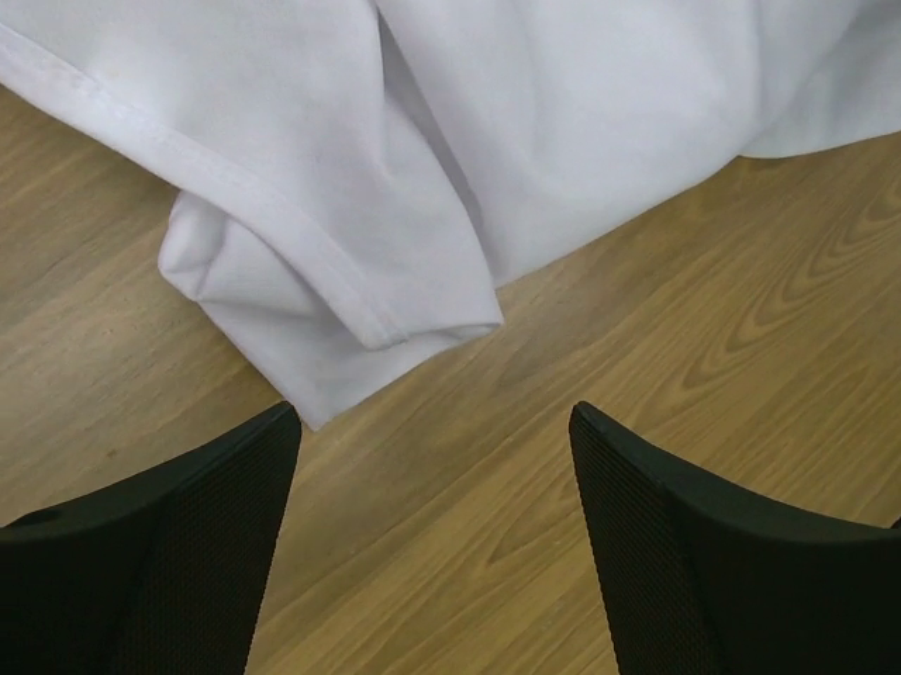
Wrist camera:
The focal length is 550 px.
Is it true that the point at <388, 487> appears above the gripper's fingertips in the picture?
no
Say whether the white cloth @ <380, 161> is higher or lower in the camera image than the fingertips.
higher
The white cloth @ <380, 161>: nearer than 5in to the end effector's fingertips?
yes
